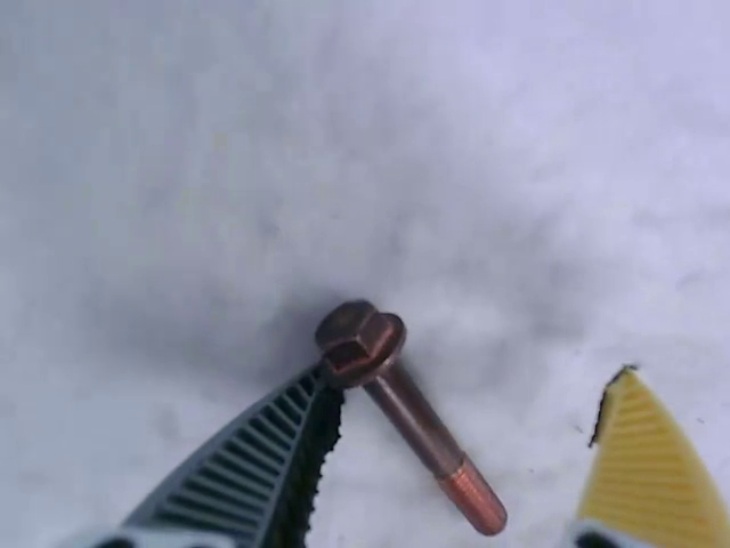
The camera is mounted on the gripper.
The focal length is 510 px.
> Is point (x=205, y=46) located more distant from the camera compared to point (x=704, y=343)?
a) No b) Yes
a
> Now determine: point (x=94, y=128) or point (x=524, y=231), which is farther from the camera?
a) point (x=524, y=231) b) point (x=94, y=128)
a
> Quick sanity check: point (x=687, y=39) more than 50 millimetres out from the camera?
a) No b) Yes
b
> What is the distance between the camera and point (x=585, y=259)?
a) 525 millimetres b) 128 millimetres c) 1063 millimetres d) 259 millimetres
b
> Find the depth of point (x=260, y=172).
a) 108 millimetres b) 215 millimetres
a
